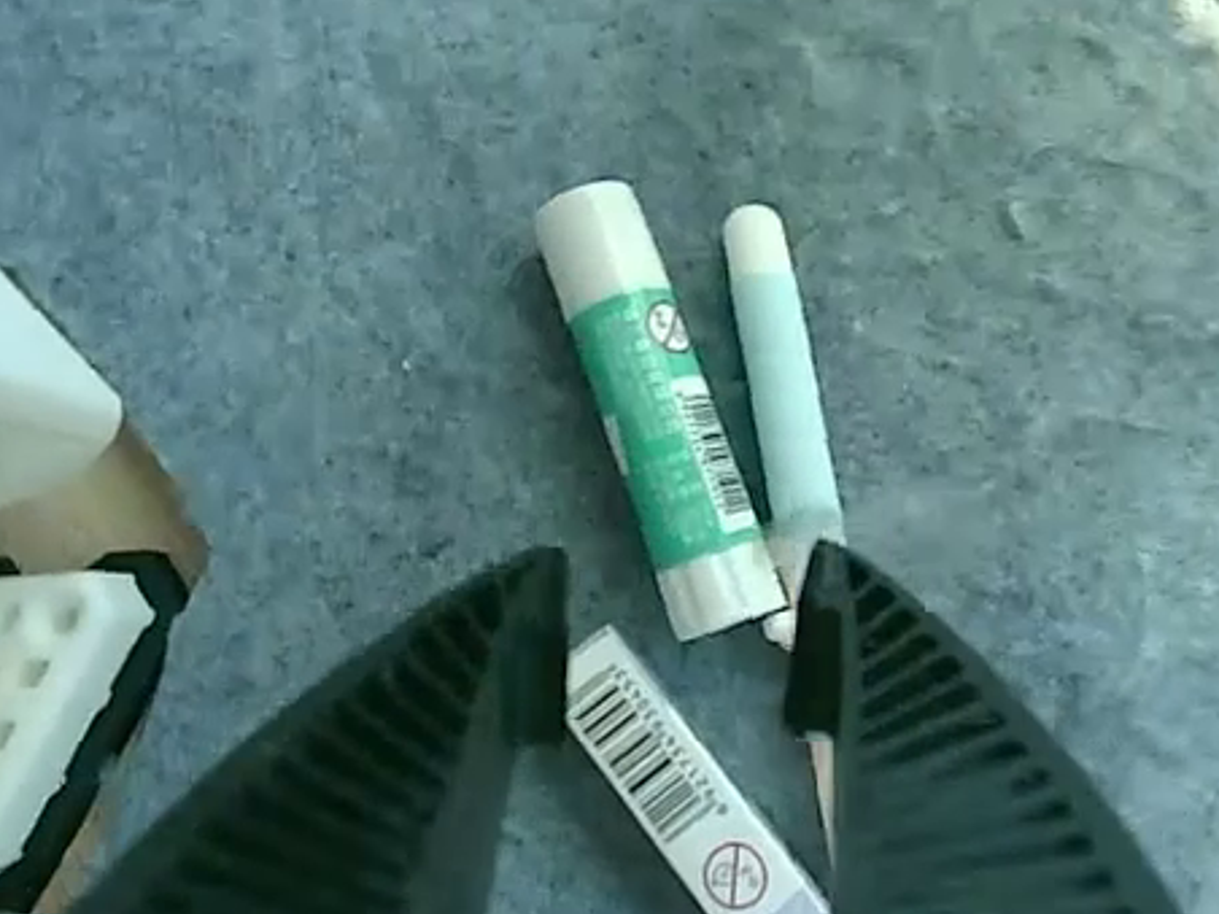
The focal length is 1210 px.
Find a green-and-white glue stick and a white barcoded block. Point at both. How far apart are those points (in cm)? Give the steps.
Green-and-white glue stick: pixel (648, 394), depth ≈ 20.5 cm
White barcoded block: pixel (678, 799), depth ≈ 19.2 cm
Difference in the image plane ≈ 6.3 cm
Depth difference = 20.5 - 19.2 = 1.3 cm
Distance = √(difference in the image plane² + depth difference²) = √(6.3² + 1.3²) = 6.4 cm
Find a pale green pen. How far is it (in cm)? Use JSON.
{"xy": [772, 384], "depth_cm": 21.4}
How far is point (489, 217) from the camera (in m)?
0.23
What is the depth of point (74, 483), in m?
0.22
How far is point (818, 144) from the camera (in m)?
0.23
